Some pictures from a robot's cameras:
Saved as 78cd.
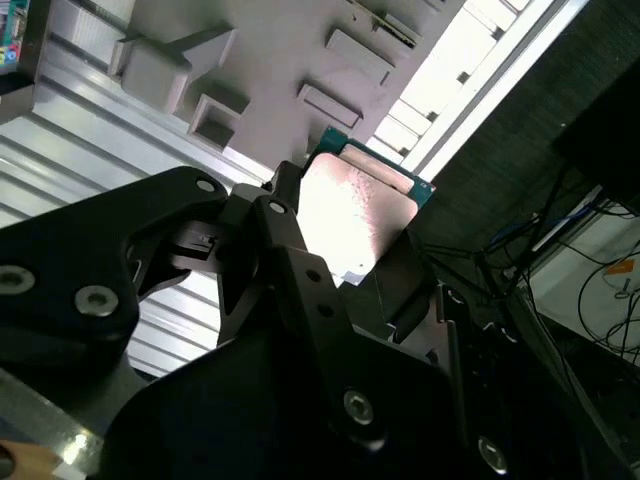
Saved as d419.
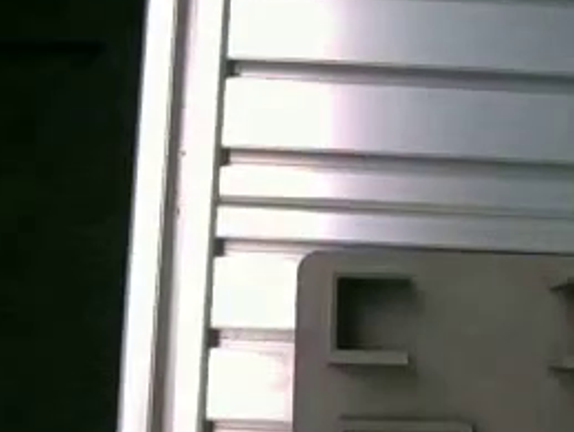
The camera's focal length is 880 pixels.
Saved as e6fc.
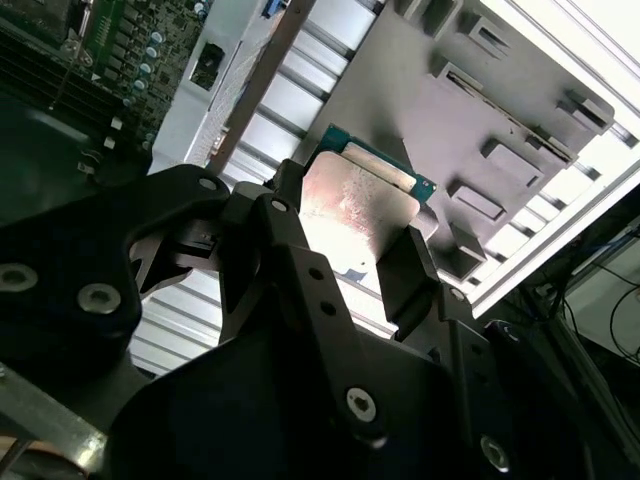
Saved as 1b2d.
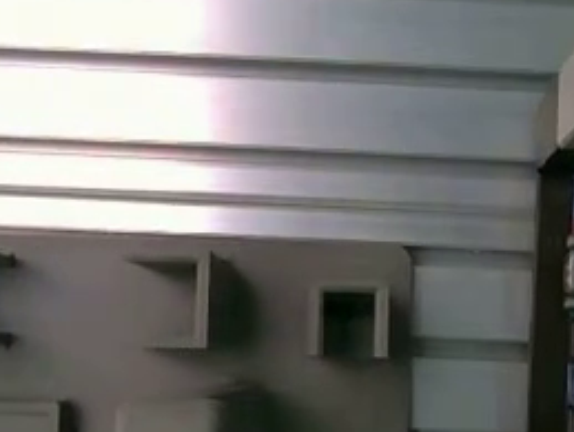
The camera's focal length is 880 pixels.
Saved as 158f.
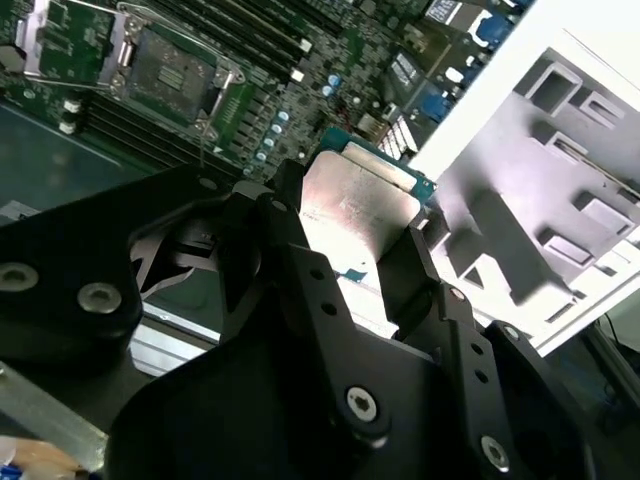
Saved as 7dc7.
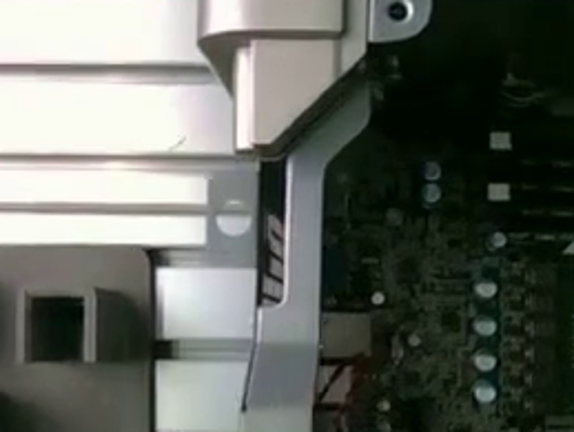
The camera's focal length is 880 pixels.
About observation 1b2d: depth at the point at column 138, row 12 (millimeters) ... 409
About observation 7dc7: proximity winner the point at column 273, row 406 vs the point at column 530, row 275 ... point at column 273, row 406
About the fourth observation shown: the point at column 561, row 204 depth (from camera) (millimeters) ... 356
